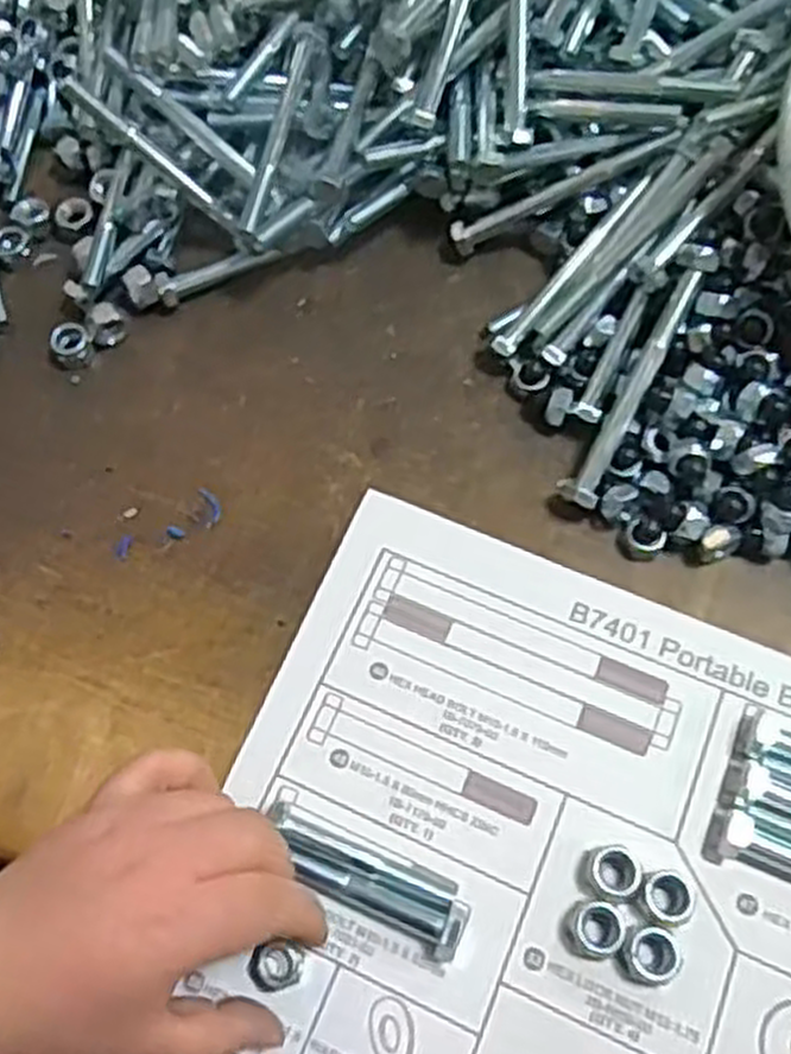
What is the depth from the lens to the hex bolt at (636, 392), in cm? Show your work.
Edges: (704, 249), (576, 505)
True size across the view ≈ 11.7 cm
Apparent size = √((704 - 576)² + (505 - 249)²) = 286 px
Focal length ≈ 930 px
Depth = focal length · true size / apparent size = 930 · 11.7 / 286 = 38.0 cm
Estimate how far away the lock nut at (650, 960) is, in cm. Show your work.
Edges: (619, 956), (680, 956)
True size across the view ≈ 2.1 cm
Apparent size = 680 - 619 = 61 px
Depth = focal length · true size / apparent size = 930 · 2.1 / 61 = 32.0 cm
